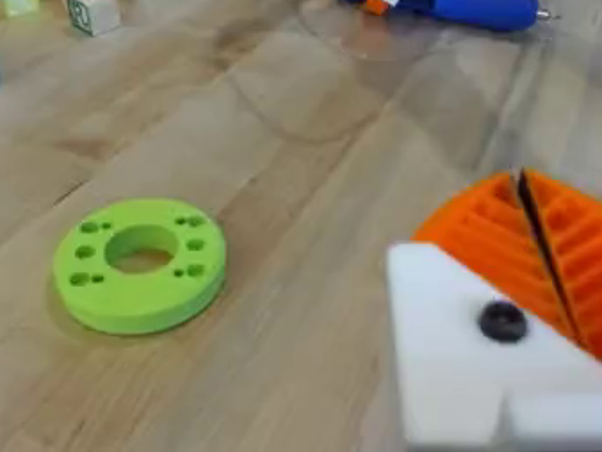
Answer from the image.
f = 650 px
The lime-green disc at column 120, row 301 has a width of 8.8 cm.
The camera is separated from the lime-green disc at column 120, row 301 by 32.4 cm.
